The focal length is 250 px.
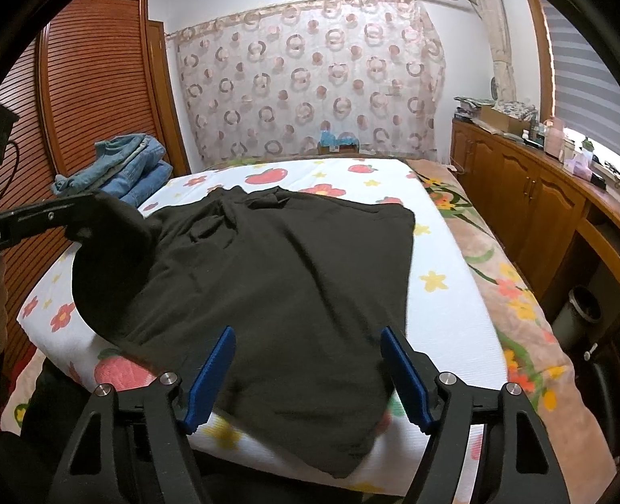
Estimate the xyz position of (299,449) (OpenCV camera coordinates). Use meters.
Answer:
(-0.005, 0.098, 0.098)

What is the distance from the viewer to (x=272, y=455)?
0.343 ft

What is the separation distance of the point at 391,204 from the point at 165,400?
1.003 feet

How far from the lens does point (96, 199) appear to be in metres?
0.131

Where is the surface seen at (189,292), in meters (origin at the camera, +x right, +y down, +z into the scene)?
(-0.108, 0.035, 0.207)

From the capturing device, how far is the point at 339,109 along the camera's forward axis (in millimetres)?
1813

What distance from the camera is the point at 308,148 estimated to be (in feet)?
6.686

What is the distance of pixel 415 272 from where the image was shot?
19.3 cm

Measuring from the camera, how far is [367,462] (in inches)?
3.50

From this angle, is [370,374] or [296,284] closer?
[370,374]

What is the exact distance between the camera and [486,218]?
4.683 feet

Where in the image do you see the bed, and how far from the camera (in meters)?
[450, 313], 0.152 meters

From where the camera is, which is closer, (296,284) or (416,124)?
(296,284)

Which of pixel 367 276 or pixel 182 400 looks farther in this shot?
pixel 367 276

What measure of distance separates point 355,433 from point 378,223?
21.1cm

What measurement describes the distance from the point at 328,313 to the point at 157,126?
143.7cm

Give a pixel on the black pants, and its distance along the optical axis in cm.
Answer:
[270, 280], 21.0 cm

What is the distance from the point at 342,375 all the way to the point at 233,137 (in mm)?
2308

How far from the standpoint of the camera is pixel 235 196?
367 mm
